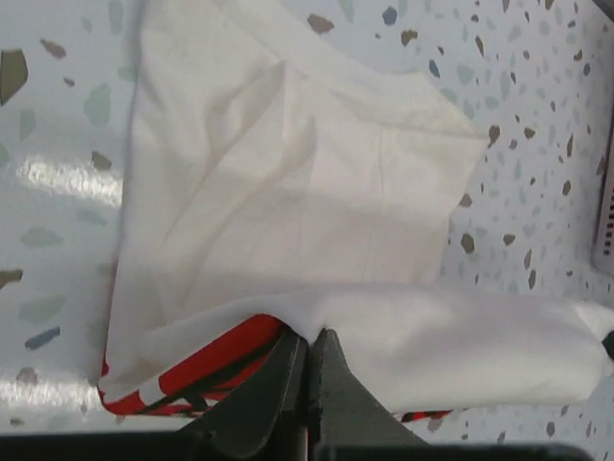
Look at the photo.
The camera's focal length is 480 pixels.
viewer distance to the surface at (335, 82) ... 0.332 m
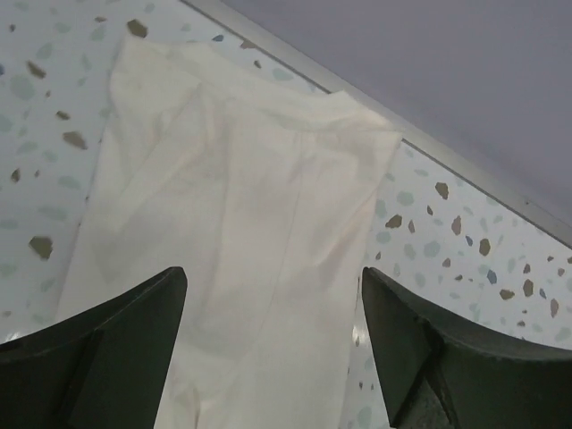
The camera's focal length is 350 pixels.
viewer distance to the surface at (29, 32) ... 0.285 m
